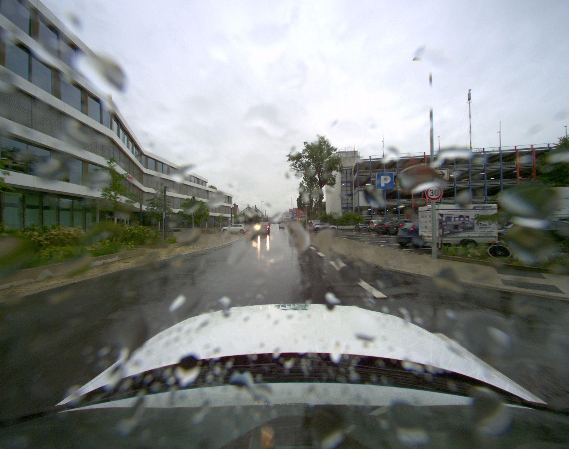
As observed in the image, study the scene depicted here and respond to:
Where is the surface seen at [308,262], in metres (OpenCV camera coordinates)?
(0.79, 1.53, 8.37)

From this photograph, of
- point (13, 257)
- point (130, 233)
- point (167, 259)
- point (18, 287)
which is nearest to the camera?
point (18, 287)

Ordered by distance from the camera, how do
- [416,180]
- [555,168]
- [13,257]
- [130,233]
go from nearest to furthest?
[13,257] → [416,180] → [130,233] → [555,168]

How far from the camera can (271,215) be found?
63.3m

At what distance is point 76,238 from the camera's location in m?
9.84

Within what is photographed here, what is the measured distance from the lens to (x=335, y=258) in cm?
926

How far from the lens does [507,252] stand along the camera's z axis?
757cm

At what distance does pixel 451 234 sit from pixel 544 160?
4731 cm

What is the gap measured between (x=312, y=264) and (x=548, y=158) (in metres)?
52.9

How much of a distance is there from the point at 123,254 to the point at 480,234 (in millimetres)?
15491

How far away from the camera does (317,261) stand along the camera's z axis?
875cm

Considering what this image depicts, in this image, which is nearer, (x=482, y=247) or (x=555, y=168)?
(x=482, y=247)

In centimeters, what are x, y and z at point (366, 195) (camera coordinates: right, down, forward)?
(1589, -570, 4364)

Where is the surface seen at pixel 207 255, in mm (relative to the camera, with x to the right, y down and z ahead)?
(-3857, 1527, 10112)

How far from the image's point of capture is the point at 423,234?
33.9 feet

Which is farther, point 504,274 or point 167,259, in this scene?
point 167,259

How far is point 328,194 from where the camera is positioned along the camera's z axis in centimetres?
5962

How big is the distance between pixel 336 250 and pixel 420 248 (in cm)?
419

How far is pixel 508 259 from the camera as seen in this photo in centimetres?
703

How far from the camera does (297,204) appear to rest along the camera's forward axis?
54685 millimetres

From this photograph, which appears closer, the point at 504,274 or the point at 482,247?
the point at 504,274

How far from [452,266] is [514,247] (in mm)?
3140

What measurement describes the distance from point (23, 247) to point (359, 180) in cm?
4443
